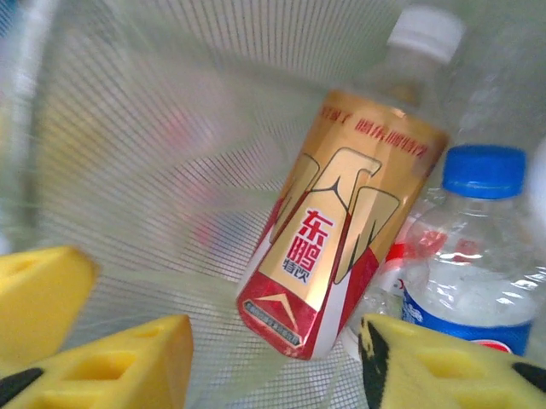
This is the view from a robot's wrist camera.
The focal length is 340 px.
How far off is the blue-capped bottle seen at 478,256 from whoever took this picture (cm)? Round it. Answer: 15
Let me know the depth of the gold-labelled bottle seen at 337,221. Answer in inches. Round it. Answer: 6
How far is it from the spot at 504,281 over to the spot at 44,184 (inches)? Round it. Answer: 7
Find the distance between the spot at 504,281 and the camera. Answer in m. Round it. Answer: 0.14
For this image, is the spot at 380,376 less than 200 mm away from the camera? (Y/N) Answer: Y
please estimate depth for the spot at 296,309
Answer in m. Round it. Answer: 0.17
